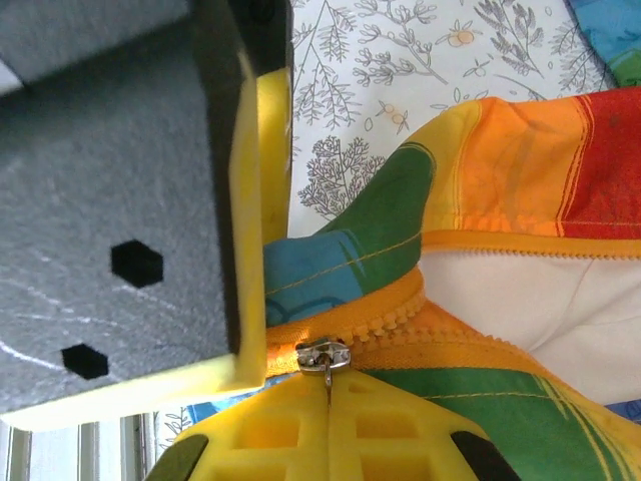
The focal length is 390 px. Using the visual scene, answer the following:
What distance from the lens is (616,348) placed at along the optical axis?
0.173 m

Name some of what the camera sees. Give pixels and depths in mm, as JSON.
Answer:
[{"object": "white floral-printed cloth", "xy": [381, 60], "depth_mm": 242}]

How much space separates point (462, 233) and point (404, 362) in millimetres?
102

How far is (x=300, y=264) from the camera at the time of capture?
87mm

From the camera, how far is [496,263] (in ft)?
0.592

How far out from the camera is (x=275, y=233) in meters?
0.112

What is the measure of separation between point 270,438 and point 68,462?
0.148 metres

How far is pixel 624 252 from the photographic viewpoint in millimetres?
182

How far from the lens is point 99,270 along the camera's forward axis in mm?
40

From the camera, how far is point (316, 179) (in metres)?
0.212

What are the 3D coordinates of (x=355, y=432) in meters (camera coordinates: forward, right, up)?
(0.064, 0.005, -0.032)

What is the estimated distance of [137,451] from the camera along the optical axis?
16.6 centimetres

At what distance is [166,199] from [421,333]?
0.072m

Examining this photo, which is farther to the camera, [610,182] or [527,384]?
[610,182]

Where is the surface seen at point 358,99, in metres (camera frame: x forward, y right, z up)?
(0.232, 0.021, 0.083)

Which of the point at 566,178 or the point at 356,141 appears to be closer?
the point at 566,178

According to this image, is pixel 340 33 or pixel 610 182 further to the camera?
pixel 340 33

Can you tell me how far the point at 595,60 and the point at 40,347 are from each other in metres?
0.305
